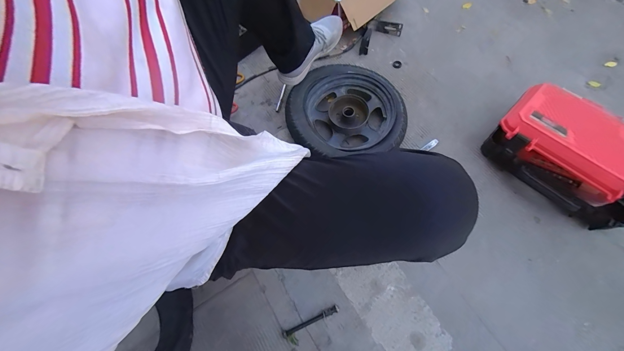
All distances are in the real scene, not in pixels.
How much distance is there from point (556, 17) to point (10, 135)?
59.31 inches

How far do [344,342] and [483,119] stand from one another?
72.6 centimetres

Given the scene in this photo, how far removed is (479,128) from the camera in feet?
2.567

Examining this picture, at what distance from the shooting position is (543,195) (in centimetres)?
72.2

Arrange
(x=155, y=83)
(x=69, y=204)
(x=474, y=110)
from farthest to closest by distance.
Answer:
(x=474, y=110), (x=155, y=83), (x=69, y=204)

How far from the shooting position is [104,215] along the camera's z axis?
0.529 ft

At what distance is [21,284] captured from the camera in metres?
0.129

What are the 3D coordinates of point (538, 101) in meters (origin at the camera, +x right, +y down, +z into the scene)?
(0.606, -0.199, 0.714)

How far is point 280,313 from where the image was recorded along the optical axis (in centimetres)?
64.7

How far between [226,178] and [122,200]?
82 mm

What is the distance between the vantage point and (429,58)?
3.071ft

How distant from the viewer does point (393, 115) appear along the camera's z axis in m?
0.778

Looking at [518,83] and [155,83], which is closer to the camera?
[155,83]

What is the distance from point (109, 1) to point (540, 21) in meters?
1.374

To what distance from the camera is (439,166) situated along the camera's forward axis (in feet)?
0.981

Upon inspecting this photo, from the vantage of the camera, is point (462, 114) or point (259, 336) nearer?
point (259, 336)

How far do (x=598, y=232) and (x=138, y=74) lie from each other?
3.290 ft

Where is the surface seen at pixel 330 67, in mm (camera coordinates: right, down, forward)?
(60, -341, 840)

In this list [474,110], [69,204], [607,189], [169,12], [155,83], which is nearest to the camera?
[69,204]

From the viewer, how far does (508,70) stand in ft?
2.952

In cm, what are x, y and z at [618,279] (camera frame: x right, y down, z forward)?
(74.2, 25.1, 64.7)

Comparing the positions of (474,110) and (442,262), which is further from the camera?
(474,110)

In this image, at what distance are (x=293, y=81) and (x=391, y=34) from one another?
1.505 feet
